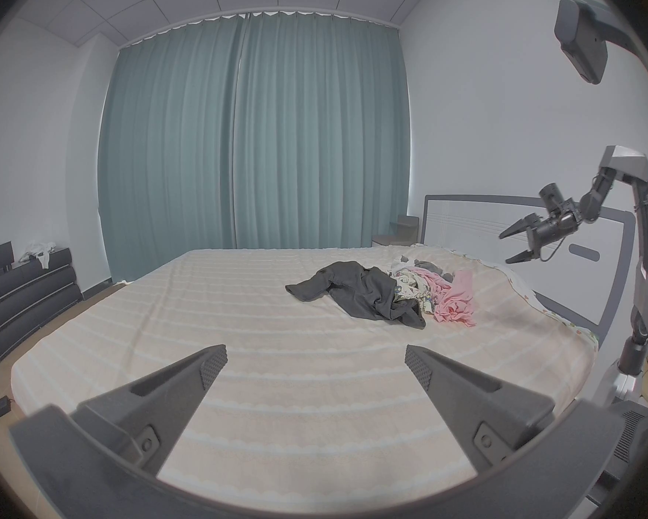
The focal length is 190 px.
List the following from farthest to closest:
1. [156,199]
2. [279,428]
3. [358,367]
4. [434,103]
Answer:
[156,199], [434,103], [358,367], [279,428]

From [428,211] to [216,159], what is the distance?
186.3 centimetres

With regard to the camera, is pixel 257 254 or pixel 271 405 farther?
pixel 257 254

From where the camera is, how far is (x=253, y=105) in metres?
1.299

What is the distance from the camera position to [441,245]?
132.2cm

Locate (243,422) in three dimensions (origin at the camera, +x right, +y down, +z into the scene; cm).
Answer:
(-13.1, 27.7, 24.7)

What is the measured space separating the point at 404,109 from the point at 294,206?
4.890ft

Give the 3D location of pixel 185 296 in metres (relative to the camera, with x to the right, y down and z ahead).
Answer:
(-0.547, 0.152, 0.645)

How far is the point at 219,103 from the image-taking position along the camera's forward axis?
1.228 metres

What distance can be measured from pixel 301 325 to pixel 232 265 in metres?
0.703

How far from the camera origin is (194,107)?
3.907 ft

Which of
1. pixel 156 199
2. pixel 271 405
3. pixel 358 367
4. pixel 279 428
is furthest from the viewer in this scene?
pixel 156 199

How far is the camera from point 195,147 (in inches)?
51.49

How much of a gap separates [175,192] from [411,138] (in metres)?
2.311

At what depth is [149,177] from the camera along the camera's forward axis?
4.236 feet

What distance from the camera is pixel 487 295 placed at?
60.1cm

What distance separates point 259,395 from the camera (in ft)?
1.011

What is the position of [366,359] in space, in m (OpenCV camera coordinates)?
(0.100, 0.233, 0.412)

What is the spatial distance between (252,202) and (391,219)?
4.477ft

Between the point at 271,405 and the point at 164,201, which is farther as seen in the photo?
the point at 164,201

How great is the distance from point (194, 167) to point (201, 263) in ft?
3.161

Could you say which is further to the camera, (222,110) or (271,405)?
(222,110)

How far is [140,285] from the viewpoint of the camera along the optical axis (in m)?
0.691
